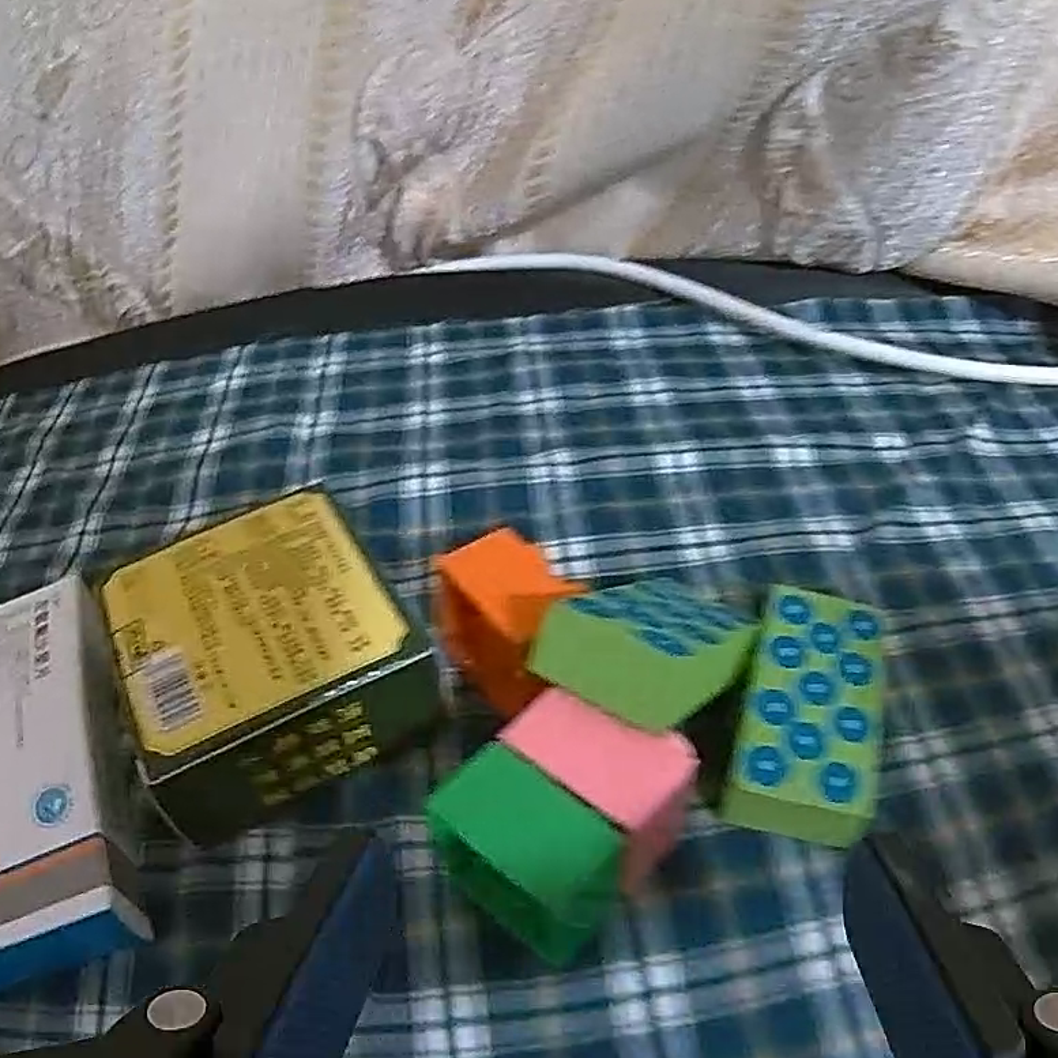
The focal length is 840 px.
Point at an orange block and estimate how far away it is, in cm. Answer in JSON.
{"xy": [501, 587], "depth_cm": 17.9}
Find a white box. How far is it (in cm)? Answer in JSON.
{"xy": [10, 783], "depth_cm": 15.0}
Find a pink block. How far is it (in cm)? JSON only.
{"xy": [637, 778], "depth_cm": 14.9}
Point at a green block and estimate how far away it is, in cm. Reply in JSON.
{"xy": [812, 722], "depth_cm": 17.8}
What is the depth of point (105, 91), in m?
0.231
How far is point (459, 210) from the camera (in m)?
0.306
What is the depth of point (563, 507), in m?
0.243
